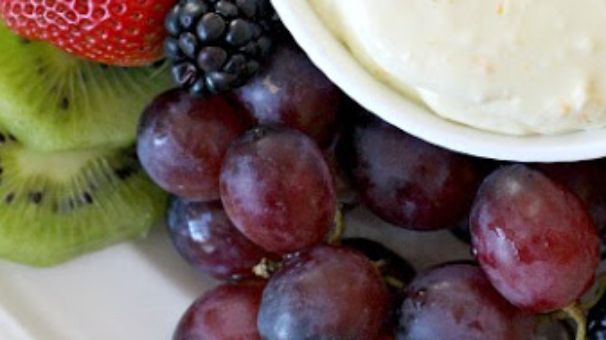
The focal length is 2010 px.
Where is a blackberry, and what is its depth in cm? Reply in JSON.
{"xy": [220, 27], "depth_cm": 36.2}
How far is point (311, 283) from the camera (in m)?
0.36
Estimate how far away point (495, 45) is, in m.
0.35
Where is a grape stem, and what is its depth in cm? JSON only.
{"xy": [578, 326], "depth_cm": 37.7}
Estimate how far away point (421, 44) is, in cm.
35.1
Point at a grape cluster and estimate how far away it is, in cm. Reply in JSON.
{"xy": [376, 292], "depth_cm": 37.0}
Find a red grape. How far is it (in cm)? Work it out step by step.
Location: (533, 238)
Edges: (493, 171), (570, 303)
Span in pixels = sqrt((570 - 493)**2 + (303 - 171)**2) = 153 px
Physical span ~ 2.8 cm
Depth = focal length * physical span / span in pixels = 2010 * 2.8 / 153 = 36.8 cm
